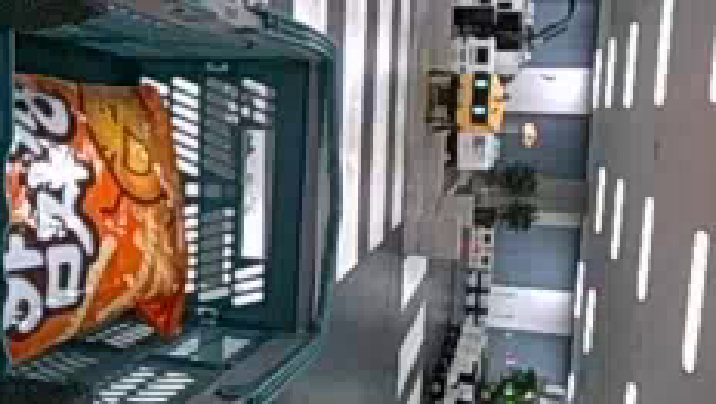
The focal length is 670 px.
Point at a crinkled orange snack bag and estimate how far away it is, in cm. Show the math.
Location: (97, 251)
Endpoints: (95, 87), (95, 328)
Span in the image = 328 - 87 = 241 px
Physical span ~ 12.8 cm
Depth = focal length * physical span / span in the image = 670 * 12.8 / 241 = 35.6 cm
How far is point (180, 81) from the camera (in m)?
0.465
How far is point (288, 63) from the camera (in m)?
0.463
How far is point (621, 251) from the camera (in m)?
8.404
